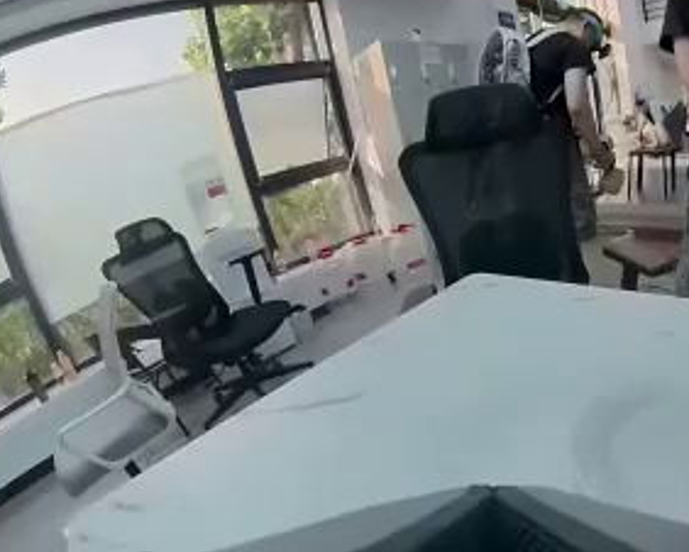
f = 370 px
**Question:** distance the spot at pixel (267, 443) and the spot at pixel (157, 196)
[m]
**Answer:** Close to 2.676 m.

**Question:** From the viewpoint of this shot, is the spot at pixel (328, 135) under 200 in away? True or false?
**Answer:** True.

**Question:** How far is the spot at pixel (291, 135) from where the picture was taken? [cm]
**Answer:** Somewhere near 307.2 cm.

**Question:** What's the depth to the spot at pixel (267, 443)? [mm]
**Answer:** It's 389 mm away.

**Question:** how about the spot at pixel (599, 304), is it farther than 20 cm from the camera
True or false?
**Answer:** True.

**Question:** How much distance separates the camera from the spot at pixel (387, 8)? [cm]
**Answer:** I'd say 295.5 cm.

